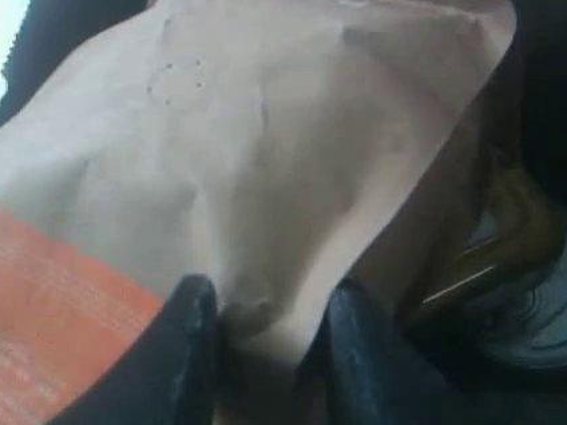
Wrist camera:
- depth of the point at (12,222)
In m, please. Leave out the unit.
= 0.150
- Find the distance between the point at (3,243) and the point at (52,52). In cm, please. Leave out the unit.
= 7.6
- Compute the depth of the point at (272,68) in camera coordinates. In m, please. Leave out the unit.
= 0.146
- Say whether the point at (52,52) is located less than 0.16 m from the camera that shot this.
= No.
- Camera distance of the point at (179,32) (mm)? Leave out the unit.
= 164
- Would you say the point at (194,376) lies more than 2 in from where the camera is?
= Yes.
